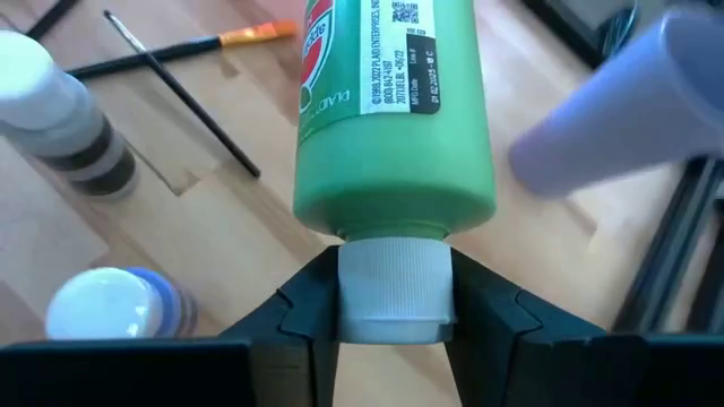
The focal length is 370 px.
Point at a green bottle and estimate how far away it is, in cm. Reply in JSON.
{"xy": [396, 188], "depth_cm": 8.0}
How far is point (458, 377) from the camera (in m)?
0.092
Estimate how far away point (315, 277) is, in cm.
8.2
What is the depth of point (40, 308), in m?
0.184
